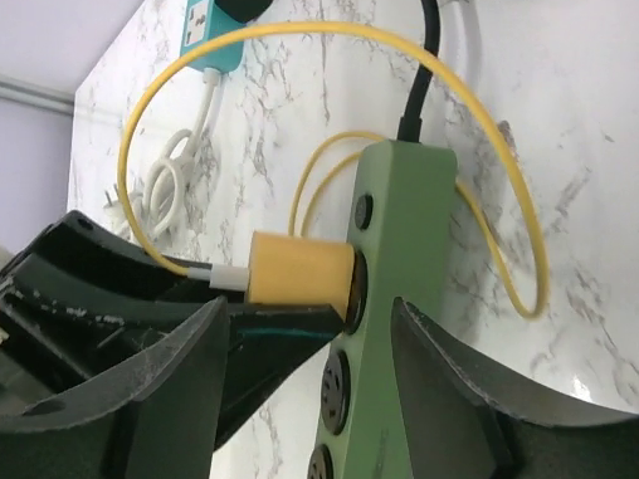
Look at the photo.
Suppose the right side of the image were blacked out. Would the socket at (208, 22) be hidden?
no
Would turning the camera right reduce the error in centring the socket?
no
